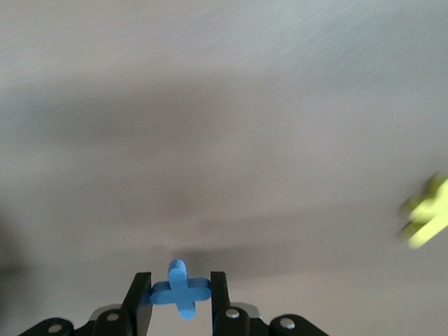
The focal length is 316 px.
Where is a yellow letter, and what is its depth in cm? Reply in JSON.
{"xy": [434, 213], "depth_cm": 16.1}
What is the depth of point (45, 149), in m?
0.161
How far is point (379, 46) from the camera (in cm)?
14.4
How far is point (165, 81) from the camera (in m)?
0.150
